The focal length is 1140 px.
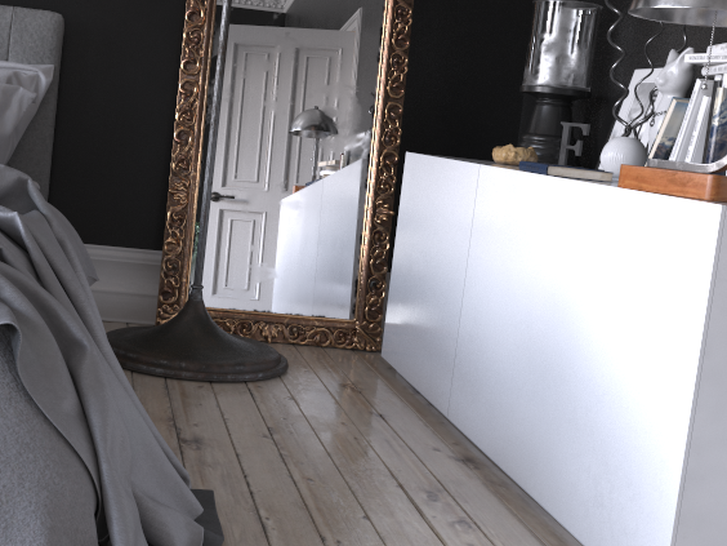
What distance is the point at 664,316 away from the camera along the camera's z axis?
2.49 m

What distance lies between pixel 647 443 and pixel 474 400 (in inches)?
43.2

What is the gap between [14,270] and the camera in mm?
2383

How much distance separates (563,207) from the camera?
305cm

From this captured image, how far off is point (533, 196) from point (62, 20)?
235cm

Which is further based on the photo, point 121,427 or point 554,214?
point 554,214

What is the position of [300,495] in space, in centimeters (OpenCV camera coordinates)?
(-16, 57, 299)

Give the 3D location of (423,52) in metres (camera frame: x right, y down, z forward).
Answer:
(0.27, -0.98, 5.12)

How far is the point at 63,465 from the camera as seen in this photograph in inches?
85.3

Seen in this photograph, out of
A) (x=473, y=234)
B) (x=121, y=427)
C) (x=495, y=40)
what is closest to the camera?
(x=121, y=427)

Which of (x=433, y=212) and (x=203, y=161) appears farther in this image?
(x=203, y=161)

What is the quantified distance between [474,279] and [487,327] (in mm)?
210

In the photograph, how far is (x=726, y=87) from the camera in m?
2.91

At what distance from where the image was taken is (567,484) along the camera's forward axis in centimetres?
289

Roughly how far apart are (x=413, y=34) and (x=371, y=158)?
60 cm

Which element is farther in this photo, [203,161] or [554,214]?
[203,161]

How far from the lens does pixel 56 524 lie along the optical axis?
210 centimetres

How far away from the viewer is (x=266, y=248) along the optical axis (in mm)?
4911

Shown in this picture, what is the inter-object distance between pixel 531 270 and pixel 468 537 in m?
0.79

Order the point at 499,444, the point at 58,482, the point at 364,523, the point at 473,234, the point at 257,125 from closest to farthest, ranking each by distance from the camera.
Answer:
the point at 58,482 → the point at 364,523 → the point at 499,444 → the point at 473,234 → the point at 257,125

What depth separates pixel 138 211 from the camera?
195 inches

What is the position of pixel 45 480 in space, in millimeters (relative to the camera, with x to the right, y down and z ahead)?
(-598, 392, 2123)

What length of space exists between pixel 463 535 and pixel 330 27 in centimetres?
270
